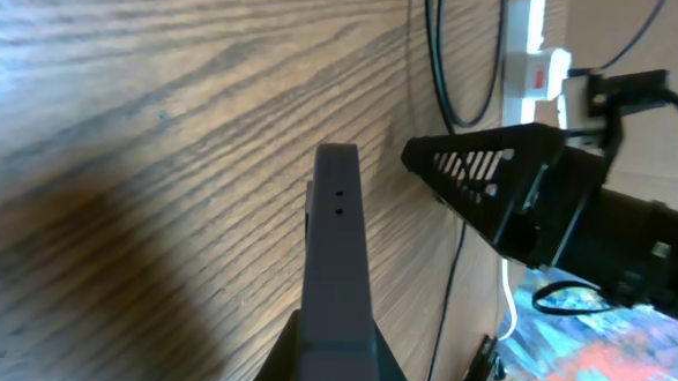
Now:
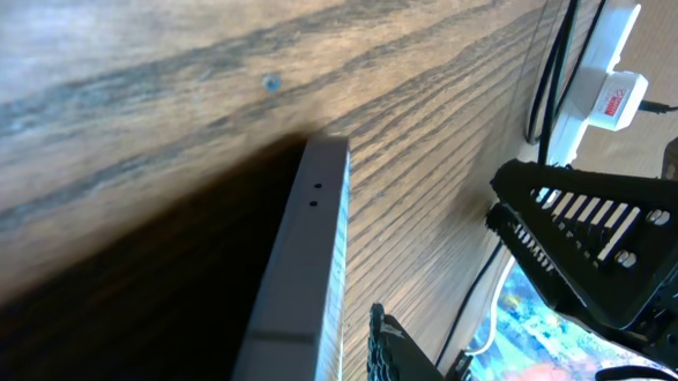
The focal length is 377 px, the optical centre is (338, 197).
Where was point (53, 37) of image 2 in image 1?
[55, 114]
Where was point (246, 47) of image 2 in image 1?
[142, 102]
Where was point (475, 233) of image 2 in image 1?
[426, 210]
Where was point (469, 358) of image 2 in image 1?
[494, 340]
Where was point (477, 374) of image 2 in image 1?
[530, 368]
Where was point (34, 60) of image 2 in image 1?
[50, 123]
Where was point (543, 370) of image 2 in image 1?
[594, 350]
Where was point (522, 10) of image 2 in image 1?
[376, 33]
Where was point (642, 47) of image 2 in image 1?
[591, 20]
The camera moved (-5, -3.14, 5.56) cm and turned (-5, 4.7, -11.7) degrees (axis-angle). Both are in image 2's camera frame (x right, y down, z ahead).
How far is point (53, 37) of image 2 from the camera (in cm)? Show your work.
Same point in image 1: (55, 114)
Lens distortion: small
Without the rotation = (55, 114) rotated by (5, -4.7, 11.7) degrees = (23, 7)
Shift in x = 23 - 53 = -30 px
Pixels from centre = 23 - 338 = -315 px
Depth = (focal length * move right - pixels from centre * move ahead) / shift = (377 * (-5) - (-315) * 5.56) / (-30) = (-1885 - (-1751.4)) / (-30) = -133.6 / (-30) = 4.5 cm
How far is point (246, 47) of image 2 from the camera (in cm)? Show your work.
Same point in image 1: (142, 102)
Lens distortion: small
Without the rotation = (142, 102) rotated by (5, -4.7, 11.7) degrees = (123, 16)
Shift in x = 123 - 246 = -123 px
Pixels from centre = 123 - 338 = -215 px
Depth = (focal length * move right - pixels from centre * move ahead) / shift = (377 * (-5) - (-215) * 5.56) / (-123) = (-1885 - (-1195.4)) / (-123) = -689.6 / (-123) = 5.6 cm
